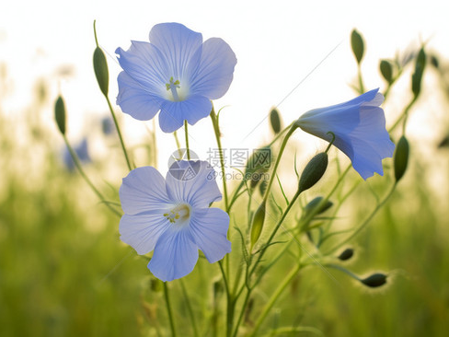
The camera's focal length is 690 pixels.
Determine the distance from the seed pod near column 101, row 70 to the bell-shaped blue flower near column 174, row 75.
about 0.015 m
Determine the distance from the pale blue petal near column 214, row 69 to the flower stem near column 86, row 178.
about 0.038 m
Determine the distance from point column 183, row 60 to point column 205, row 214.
about 0.035 m
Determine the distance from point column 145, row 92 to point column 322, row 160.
about 0.038 m
